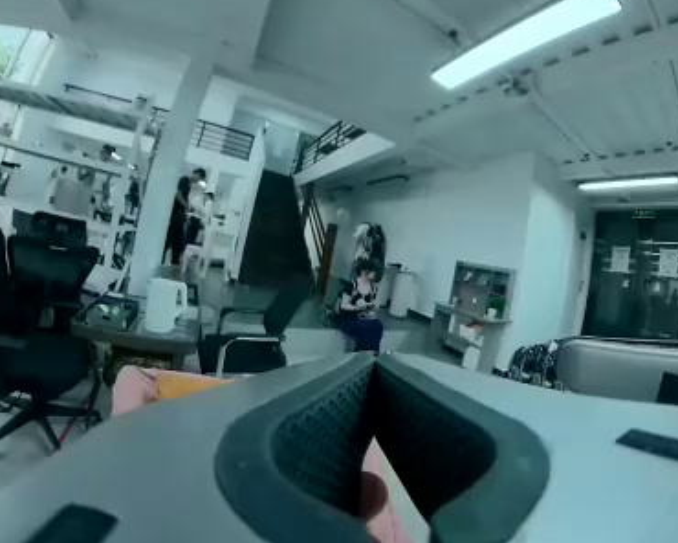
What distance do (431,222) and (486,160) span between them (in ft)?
4.210

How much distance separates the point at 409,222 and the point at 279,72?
3.165 meters

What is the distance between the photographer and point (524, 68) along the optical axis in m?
1.480

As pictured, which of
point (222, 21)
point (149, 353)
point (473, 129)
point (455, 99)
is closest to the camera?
point (149, 353)

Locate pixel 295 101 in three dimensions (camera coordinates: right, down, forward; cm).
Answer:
(-45.8, -163.6, 237.9)

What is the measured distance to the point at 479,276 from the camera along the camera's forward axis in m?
3.276

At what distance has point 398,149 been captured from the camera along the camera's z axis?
328.8 centimetres

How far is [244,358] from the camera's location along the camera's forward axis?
5.571 feet

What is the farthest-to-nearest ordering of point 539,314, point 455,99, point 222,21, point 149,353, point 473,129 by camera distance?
point 539,314, point 473,129, point 455,99, point 222,21, point 149,353

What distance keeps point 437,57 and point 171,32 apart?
2.407 metres

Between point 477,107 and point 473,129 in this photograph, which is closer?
point 477,107

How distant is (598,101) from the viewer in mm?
1488

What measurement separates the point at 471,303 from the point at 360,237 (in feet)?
5.808

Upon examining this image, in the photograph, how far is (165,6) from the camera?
1485mm

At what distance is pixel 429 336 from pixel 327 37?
3.675m

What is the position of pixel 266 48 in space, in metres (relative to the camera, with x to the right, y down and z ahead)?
(-0.727, -2.000, 2.015)

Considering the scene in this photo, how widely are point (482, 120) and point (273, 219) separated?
3.812 meters

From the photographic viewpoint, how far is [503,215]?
3.026 metres

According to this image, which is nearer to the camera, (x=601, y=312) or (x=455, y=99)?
(x=455, y=99)

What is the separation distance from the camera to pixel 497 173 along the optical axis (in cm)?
310.2

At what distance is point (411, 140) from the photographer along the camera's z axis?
9.695ft

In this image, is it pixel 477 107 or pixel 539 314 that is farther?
pixel 539 314

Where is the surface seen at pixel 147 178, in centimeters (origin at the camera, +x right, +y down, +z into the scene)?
(-165.8, -72.2, 206.2)
